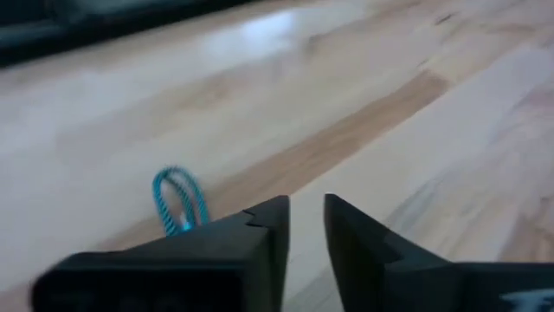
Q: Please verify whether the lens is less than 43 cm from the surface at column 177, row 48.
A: Yep.
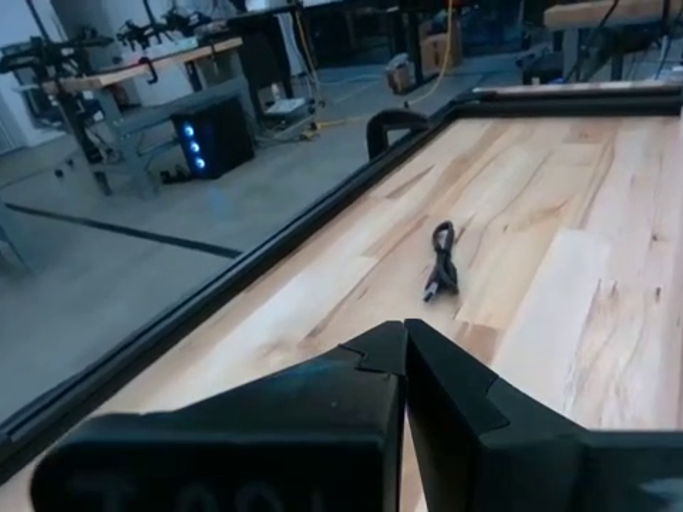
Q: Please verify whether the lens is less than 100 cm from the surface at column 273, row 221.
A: Nope.
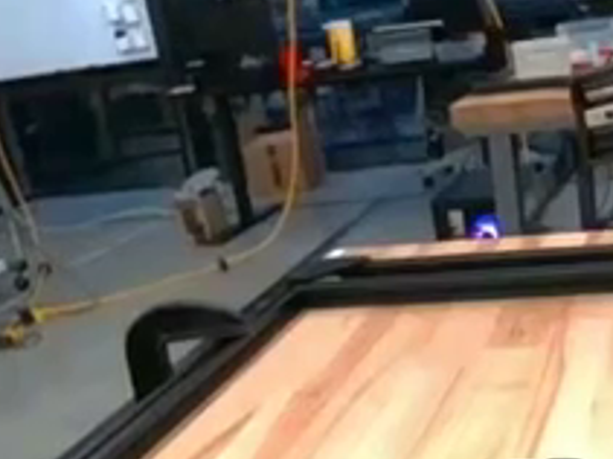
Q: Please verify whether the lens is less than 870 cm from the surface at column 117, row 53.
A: Yep.
